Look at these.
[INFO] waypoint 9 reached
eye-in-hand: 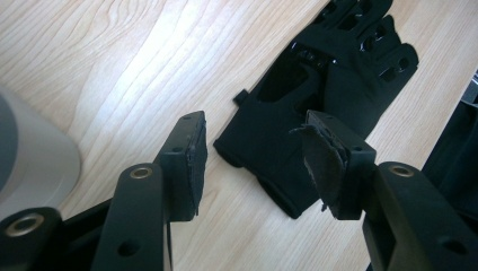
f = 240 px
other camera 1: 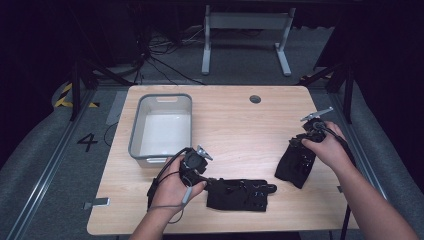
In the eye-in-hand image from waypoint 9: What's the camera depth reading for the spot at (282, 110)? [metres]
Depth: 0.177 metres.
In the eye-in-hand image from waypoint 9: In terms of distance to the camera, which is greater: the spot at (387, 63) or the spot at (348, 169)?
The farther one is the spot at (387, 63).
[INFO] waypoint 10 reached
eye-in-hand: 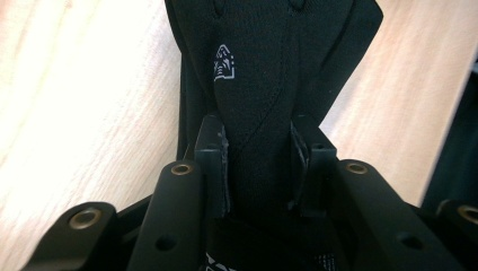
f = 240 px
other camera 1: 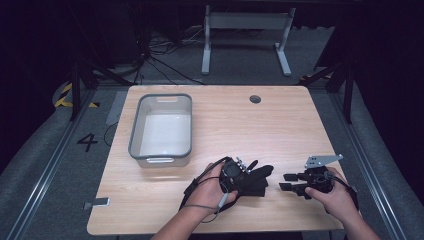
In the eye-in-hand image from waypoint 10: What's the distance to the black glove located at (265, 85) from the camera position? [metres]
It's 0.088 metres away.
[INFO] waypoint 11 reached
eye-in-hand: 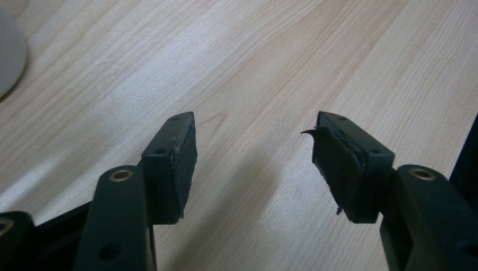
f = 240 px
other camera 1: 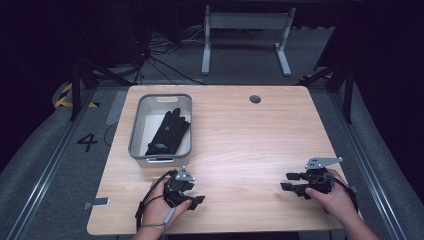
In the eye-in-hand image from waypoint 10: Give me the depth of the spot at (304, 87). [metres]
I'd say 0.098 metres.
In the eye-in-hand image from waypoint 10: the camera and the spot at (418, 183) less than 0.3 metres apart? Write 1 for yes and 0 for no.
1
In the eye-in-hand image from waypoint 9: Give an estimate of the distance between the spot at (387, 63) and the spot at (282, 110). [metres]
The distance is about 0.108 metres.
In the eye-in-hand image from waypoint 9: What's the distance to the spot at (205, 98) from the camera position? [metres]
It's 0.192 metres away.
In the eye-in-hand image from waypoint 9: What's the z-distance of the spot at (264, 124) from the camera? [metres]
About 0.175 metres from the camera.
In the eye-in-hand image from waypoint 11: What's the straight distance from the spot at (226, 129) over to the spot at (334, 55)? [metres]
Approximately 0.088 metres.
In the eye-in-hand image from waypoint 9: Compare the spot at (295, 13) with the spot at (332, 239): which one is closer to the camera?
Should be the spot at (332, 239).
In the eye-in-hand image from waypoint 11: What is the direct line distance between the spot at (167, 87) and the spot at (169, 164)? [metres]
Estimated: 0.065 metres.
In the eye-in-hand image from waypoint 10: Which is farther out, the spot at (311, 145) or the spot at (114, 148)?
Probably the spot at (114, 148).
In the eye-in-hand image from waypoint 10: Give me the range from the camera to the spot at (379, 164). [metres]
0.146 metres from the camera.
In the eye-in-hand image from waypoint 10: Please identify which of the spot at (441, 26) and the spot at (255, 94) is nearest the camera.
The spot at (255, 94) is the nearer one.
